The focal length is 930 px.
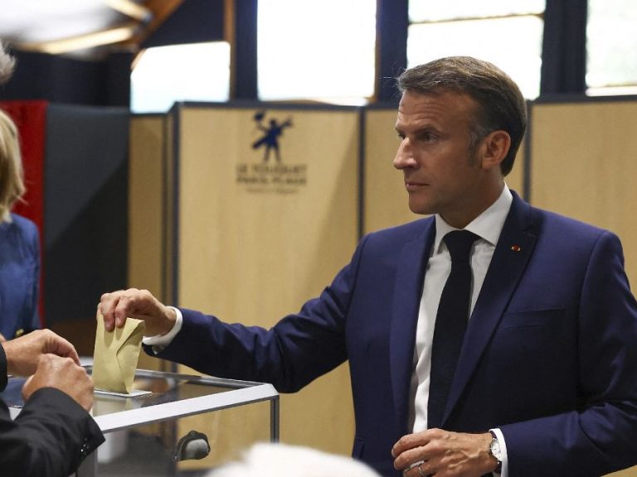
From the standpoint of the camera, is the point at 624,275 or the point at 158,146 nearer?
the point at 624,275

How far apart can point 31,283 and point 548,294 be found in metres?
1.80

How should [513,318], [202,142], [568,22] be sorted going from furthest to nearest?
1. [568,22]
2. [202,142]
3. [513,318]

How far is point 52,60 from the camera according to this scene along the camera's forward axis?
26.4 ft

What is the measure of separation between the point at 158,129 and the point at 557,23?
2.84 m

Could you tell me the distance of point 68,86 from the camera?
8293mm

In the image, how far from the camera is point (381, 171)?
4.69 metres

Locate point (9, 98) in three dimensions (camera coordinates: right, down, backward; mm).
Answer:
(-2465, -1122, -7307)

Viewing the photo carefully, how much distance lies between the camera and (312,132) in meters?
4.72

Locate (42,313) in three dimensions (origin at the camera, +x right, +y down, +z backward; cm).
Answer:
(-148, 40, -492)

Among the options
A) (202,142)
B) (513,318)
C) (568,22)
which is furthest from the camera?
(568,22)

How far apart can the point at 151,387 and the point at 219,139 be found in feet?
9.85

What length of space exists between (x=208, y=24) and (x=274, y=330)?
6178mm

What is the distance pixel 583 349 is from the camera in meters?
1.89

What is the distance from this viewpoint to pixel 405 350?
1998mm

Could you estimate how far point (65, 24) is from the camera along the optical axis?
7.91 metres

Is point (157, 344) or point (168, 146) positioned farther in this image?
point (168, 146)

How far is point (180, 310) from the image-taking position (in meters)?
2.15

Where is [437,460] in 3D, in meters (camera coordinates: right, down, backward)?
(0.22, 0.41, -1.74)

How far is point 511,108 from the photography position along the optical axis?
206 cm

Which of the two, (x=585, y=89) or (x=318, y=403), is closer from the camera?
(x=318, y=403)

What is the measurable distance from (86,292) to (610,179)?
9.26 ft

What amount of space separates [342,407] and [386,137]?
1.39m
